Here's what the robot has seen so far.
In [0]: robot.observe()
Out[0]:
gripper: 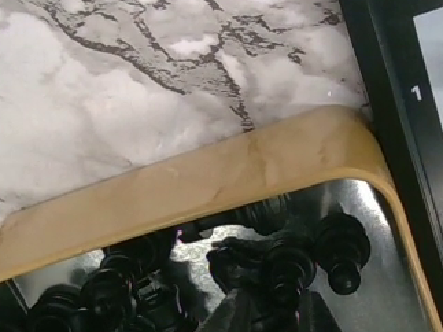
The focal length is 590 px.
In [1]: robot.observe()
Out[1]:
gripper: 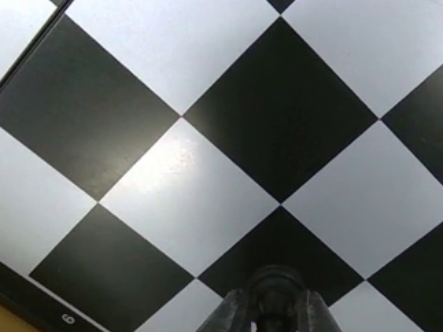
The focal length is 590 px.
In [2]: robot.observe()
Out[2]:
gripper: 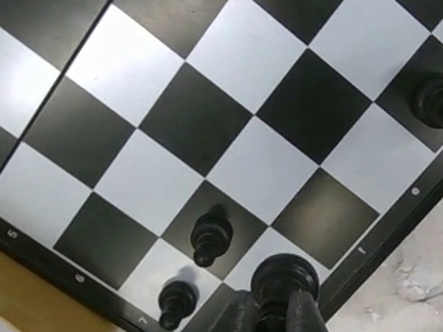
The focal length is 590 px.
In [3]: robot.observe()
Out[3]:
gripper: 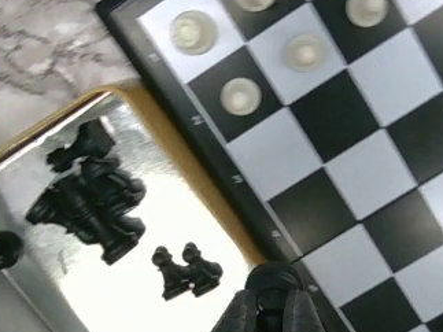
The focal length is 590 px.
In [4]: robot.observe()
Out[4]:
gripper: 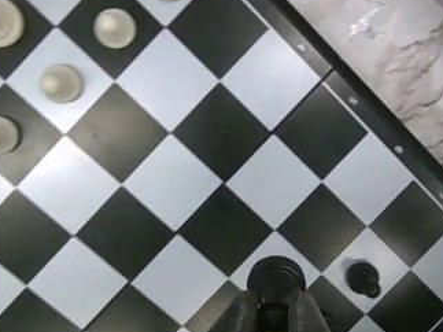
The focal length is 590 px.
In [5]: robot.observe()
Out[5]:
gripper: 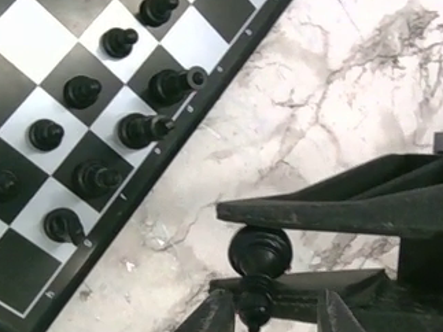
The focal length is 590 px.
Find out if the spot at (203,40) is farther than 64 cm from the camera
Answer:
No
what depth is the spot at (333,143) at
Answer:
About 42.6 cm
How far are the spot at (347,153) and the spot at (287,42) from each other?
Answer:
About 9.1 cm
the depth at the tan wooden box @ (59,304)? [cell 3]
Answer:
About 30.8 cm
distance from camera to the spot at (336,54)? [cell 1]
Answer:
About 12.8 cm
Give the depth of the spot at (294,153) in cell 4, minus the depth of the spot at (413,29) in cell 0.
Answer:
14.4 cm
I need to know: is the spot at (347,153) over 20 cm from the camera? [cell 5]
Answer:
Yes
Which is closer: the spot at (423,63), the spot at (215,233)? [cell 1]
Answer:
The spot at (423,63)
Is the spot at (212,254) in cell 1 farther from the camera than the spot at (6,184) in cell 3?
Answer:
No
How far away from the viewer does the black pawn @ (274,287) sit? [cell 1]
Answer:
About 14.6 cm
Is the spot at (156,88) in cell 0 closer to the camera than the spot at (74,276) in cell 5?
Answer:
Yes
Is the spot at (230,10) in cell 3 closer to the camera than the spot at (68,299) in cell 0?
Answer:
No
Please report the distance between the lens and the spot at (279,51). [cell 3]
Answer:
About 26.1 cm
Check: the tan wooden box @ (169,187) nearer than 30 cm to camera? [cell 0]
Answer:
Yes
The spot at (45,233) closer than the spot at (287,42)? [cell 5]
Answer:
Yes
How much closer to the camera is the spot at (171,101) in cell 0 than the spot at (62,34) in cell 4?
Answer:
10.4 cm
